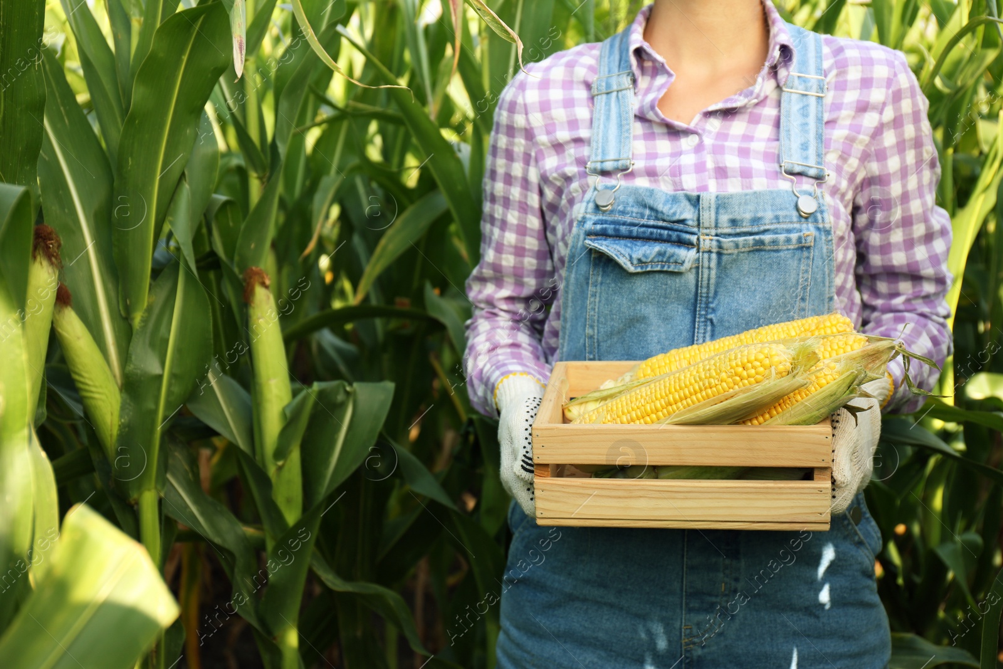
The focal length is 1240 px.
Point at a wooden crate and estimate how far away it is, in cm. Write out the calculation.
Position in the image: (673, 448)
Edges: (533, 448), (830, 491)
Span in the image = sqrt((830 - 533)**2 + (491 - 448)**2) = 300 px
Real span ~ 27.9 cm
Distance = focal length * real span / span in the image = 1240 * 27.9 / 300 = 115.3 cm
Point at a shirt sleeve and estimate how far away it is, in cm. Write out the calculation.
Position in the image: (905, 239)
Edges: (896, 52), (911, 410)
Span in the image = sqrt((911 - 896)**2 + (410 - 52)**2) = 358 px
Real span ~ 39.3 cm
Distance = focal length * real span / span in the image = 1240 * 39.3 / 358 = 136.1 cm
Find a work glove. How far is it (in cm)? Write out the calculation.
Position in the image: (518, 436)
Edges: (516, 374), (526, 515)
Span in the image = sqrt((526 - 516)**2 + (515 - 374)**2) = 141 px
Real span ~ 14.5 cm
Distance = focal length * real span / span in the image = 1240 * 14.5 / 141 = 127.5 cm
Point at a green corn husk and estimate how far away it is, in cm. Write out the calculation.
Position in the image: (272, 393)
Edges: (254, 267), (290, 521)
Span in the image = sqrt((290 - 254)**2 + (521 - 267)**2) = 257 px
Real span ~ 31.4 cm
Distance = focal length * real span / span in the image = 1240 * 31.4 / 257 = 151.5 cm
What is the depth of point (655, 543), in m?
1.31
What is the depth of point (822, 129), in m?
1.30
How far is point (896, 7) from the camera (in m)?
1.73
